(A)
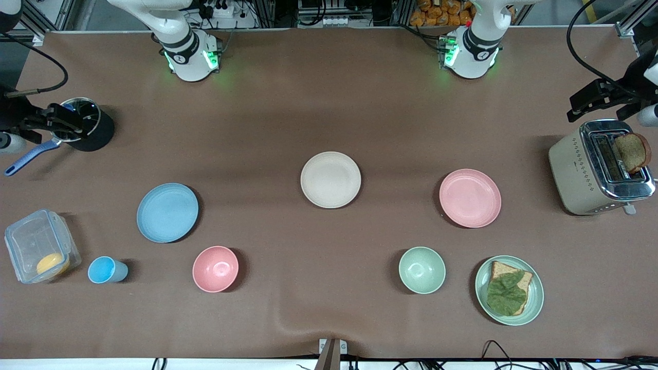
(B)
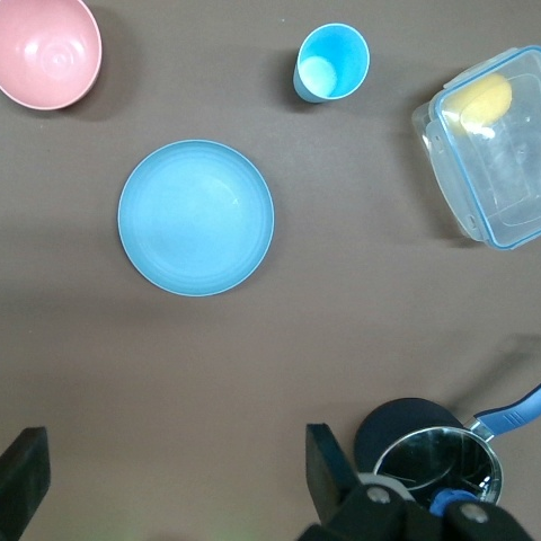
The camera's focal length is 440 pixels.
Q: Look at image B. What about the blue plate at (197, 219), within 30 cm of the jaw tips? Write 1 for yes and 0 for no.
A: 0
